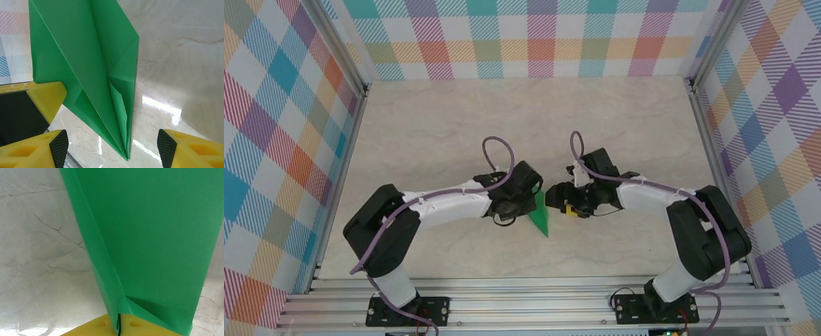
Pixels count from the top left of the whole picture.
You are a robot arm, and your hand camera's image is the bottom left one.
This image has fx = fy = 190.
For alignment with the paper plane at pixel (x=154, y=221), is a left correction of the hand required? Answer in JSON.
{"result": false}

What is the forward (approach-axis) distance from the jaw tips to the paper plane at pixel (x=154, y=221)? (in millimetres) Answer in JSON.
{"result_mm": 58}

